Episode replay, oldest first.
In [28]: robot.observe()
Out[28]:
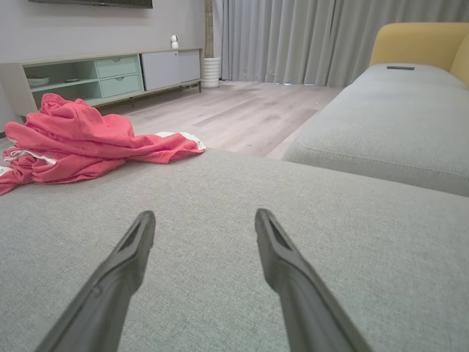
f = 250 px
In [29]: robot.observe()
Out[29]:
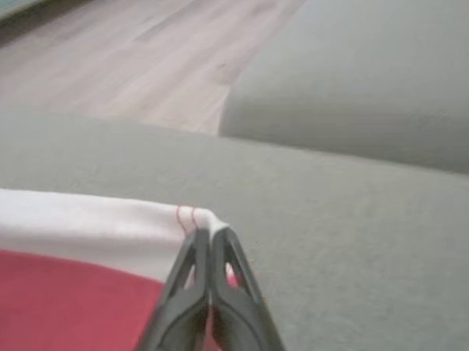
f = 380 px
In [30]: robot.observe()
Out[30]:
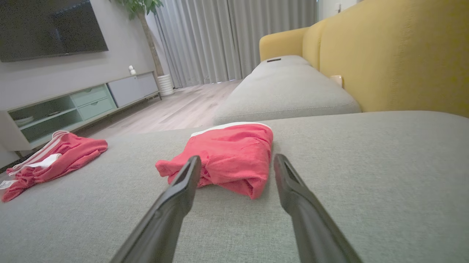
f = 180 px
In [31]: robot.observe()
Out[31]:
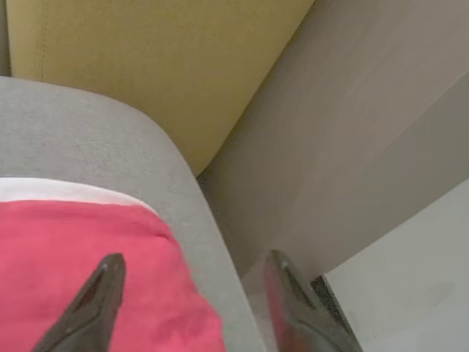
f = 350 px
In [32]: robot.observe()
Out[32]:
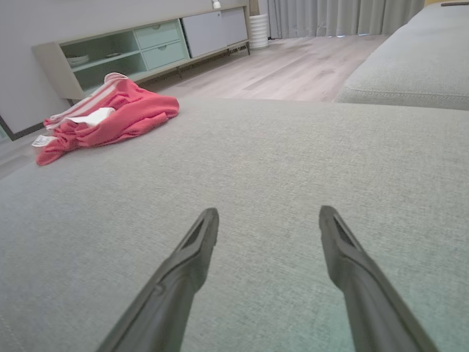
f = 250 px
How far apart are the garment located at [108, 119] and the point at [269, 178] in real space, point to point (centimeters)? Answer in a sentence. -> As the crow flies, the garment located at [108, 119] to the point at [269, 178] is 28.0 centimetres.
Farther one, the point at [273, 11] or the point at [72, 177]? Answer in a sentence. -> Of the point at [273, 11] and the point at [72, 177], the more distant from the viewpoint is the point at [273, 11].
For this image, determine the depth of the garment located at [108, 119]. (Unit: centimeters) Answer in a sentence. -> The z-distance from the camera to the garment located at [108, 119] is 39.4 centimetres.
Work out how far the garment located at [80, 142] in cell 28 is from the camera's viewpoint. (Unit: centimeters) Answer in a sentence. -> The distance from the camera to the garment located at [80, 142] in cell 28 is 34.8 centimetres.
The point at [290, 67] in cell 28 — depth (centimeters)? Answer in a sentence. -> The depth at the point at [290, 67] in cell 28 is 376.5 centimetres.
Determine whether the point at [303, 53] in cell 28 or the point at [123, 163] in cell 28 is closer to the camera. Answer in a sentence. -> From the camera's viewpoint, the closer of the point at [303, 53] in cell 28 and the point at [123, 163] in cell 28 is the point at [123, 163] in cell 28.
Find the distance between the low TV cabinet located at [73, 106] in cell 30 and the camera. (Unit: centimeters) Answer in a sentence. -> The estimated depth of the low TV cabinet located at [73, 106] in cell 30 from the camera is 184.5 centimetres.
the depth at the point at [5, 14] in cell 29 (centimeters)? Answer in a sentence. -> The point at [5, 14] in cell 29 lies at roughly 203.4 centimetres from the camera.
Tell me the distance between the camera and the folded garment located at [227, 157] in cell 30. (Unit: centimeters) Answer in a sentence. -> The depth of the folded garment located at [227, 157] in cell 30 is 22.7 centimetres.
